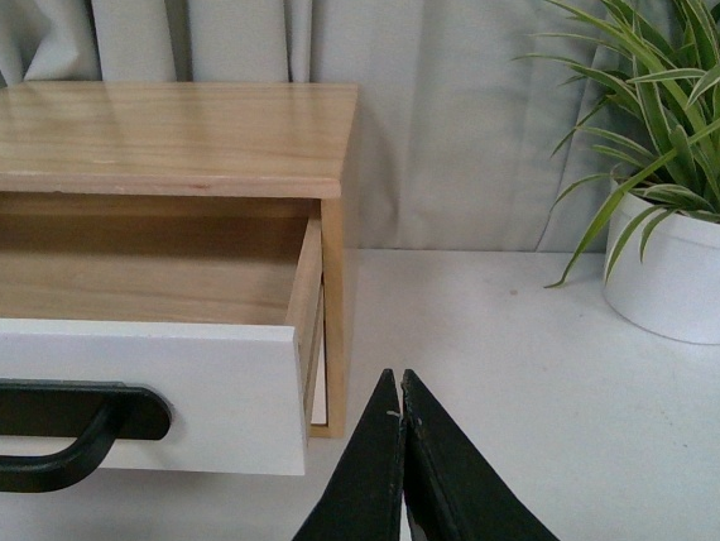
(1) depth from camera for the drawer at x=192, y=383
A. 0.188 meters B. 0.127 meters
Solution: A
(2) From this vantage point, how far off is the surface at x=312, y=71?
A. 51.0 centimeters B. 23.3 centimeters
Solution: A
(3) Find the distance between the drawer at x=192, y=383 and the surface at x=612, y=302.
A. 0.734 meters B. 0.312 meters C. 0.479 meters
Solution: C
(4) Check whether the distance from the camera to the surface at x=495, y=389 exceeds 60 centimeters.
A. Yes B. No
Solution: B
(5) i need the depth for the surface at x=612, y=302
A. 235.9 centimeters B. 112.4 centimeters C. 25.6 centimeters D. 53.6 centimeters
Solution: D
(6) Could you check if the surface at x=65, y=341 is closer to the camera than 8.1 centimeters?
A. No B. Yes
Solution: A
